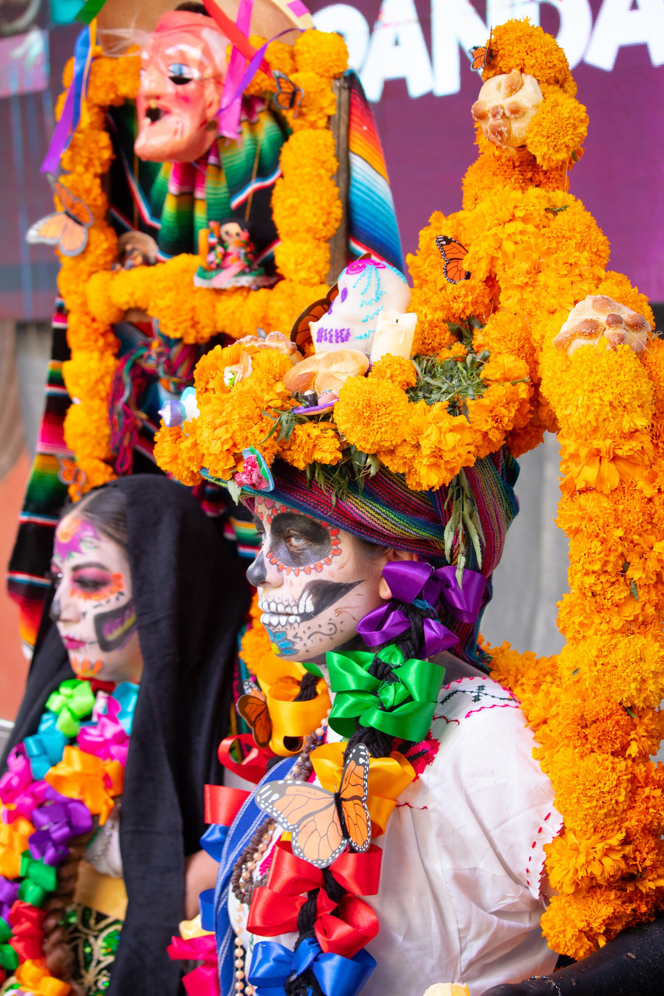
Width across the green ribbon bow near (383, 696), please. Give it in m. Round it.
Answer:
0.1 meters
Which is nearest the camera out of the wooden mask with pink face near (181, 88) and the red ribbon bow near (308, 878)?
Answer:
The red ribbon bow
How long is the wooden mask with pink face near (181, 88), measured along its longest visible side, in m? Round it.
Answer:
0.2 meters
